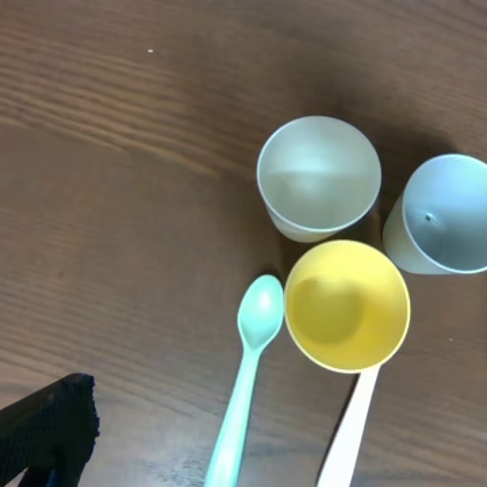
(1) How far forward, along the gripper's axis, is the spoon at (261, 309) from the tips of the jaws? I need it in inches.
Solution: roughly 7.9 inches
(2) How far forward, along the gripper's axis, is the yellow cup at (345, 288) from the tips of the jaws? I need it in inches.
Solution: roughly 8.5 inches
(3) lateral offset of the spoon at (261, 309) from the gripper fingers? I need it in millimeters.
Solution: left: 27 millimeters
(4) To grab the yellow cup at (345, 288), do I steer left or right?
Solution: right
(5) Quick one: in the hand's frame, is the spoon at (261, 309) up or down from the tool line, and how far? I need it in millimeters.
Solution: down: 115 millimeters
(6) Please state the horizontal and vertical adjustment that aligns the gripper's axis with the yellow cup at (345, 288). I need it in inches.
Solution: right: 1.4 inches, then down: 4.2 inches
